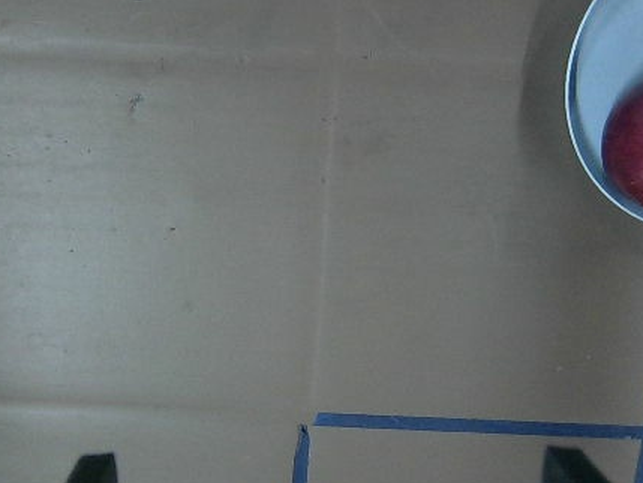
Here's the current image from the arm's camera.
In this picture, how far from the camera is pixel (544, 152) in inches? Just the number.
17.2
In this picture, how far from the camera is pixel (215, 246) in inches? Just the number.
17.3
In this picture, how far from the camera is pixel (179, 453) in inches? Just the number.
18.7
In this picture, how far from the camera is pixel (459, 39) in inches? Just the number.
16.4
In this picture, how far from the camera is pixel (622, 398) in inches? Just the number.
19.0
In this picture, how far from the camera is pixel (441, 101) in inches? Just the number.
16.8
